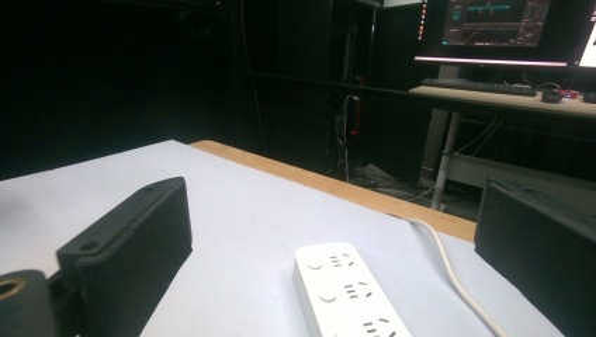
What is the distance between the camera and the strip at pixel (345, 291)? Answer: 0.278 meters
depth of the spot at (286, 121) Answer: 1.773 meters
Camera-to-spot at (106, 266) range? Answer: 0.052 meters
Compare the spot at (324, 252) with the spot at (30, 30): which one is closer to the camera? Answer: the spot at (324, 252)
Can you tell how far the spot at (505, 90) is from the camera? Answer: 1.255 meters
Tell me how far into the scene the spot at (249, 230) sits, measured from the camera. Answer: 0.412 meters
